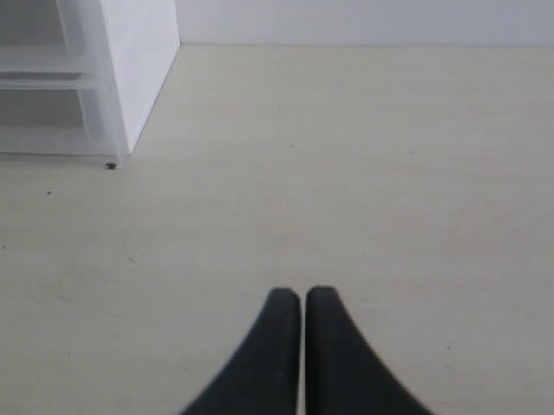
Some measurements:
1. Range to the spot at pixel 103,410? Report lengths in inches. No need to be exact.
12 in.
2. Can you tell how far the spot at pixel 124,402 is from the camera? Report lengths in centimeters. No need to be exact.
31 cm.
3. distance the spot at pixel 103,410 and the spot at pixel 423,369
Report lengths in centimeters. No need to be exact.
16 cm.
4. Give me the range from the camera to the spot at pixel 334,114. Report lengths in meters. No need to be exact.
0.54 m.
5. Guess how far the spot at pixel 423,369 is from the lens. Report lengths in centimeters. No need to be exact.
32 cm.
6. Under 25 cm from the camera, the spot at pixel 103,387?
No.
